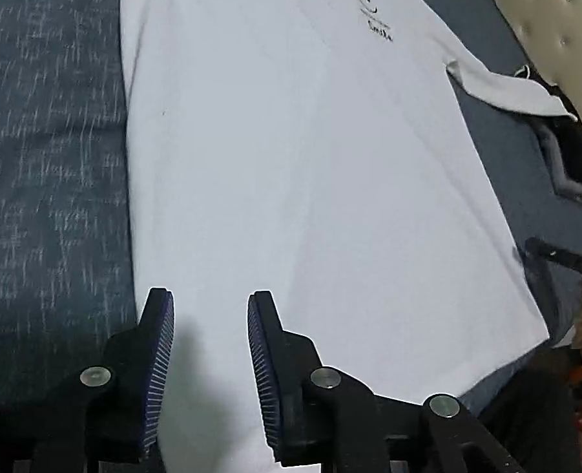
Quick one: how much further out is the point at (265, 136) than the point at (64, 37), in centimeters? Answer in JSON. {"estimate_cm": 7.3}
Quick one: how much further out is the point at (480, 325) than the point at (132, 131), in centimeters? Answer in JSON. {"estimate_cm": 17.6}
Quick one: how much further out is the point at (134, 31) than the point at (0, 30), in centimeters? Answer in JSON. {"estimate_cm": 5.9}
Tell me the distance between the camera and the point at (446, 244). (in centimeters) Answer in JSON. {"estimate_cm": 38.3}
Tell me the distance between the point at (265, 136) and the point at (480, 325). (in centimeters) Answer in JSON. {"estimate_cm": 30.2}
